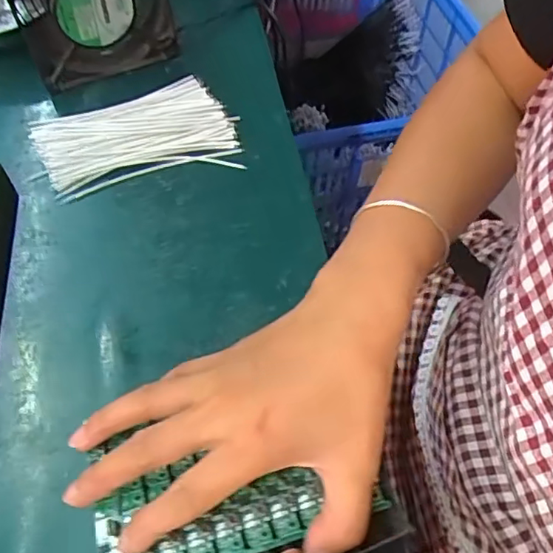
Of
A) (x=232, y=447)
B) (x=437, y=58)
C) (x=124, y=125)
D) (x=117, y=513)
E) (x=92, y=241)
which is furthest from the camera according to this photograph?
(x=437, y=58)

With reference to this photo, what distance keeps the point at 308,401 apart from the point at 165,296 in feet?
0.52

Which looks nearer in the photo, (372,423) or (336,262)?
(372,423)

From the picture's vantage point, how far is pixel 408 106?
1.28 metres

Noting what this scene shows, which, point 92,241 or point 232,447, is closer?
point 232,447

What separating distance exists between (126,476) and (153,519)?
0.02 metres

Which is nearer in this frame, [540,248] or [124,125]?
[540,248]

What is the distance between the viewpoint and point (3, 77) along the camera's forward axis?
52.0 centimetres

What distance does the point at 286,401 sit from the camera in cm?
25.5

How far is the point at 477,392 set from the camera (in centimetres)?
35.7

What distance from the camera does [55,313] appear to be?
0.37 meters

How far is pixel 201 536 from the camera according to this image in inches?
10.81

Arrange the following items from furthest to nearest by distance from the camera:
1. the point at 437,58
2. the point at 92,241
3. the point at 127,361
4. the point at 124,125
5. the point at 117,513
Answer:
1. the point at 437,58
2. the point at 124,125
3. the point at 92,241
4. the point at 127,361
5. the point at 117,513

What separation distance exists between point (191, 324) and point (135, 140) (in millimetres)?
167

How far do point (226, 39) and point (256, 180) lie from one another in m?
0.18

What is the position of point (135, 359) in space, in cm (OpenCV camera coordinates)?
(-8.8, 5.2, 35.7)

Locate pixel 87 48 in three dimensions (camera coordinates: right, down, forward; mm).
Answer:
(-160, -193, 484)

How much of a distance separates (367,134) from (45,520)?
0.73 metres

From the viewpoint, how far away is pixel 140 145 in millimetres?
444

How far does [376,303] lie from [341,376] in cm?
4.2

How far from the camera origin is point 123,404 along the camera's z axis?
287mm

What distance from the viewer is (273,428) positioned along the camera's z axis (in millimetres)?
252

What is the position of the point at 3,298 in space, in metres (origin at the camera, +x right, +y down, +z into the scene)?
(-0.186, 0.015, 0.389)
